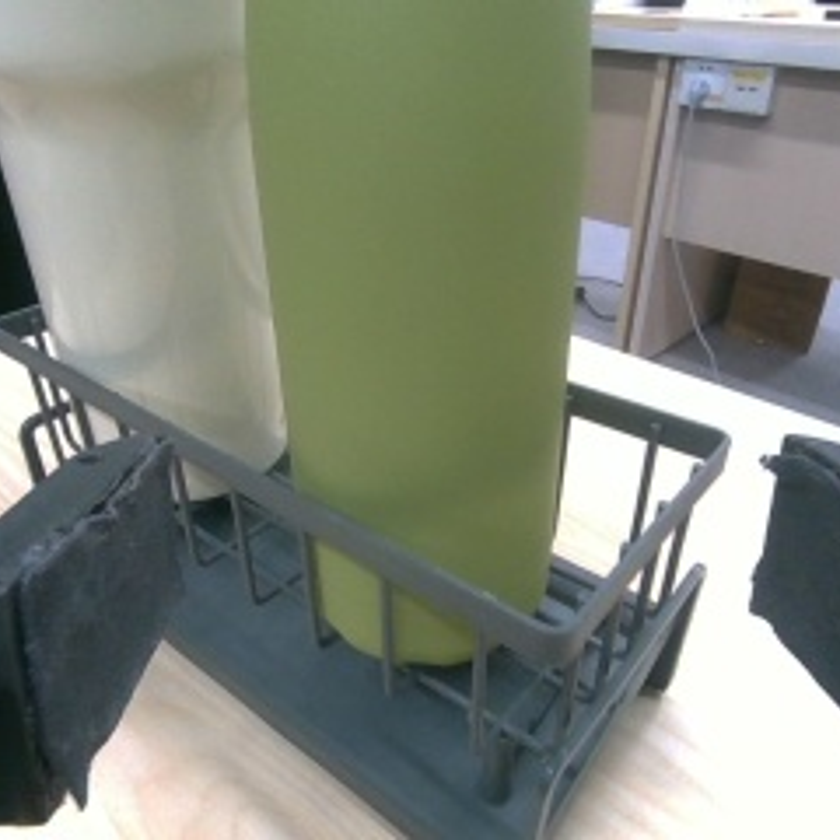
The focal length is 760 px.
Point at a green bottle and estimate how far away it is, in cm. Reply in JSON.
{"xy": [418, 96], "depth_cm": 12.7}
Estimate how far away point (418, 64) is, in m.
0.124
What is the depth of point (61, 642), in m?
0.071
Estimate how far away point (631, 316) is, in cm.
176.9
